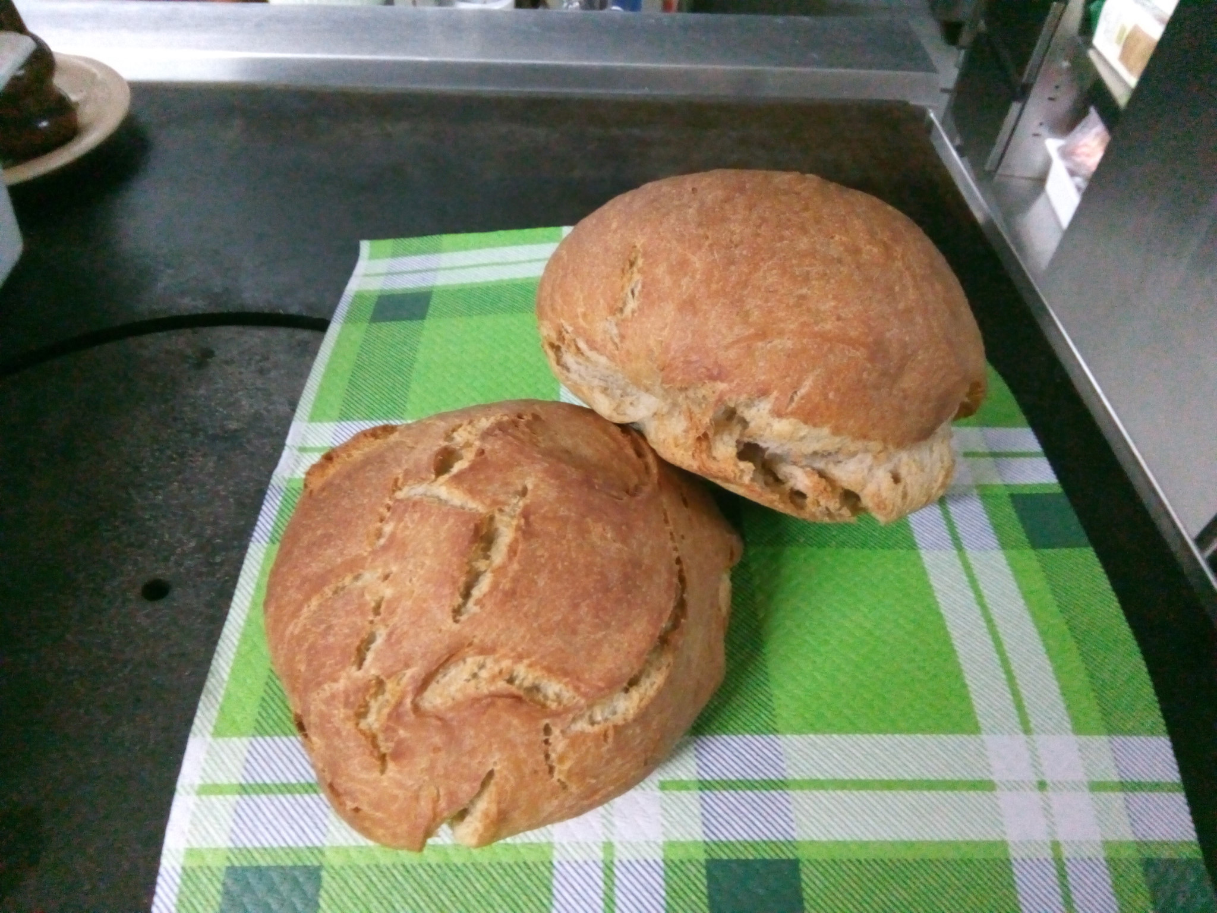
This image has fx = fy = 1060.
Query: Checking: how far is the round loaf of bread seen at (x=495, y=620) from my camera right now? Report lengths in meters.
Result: 0.438 m
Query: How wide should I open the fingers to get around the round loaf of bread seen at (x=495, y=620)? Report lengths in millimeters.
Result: 200 mm
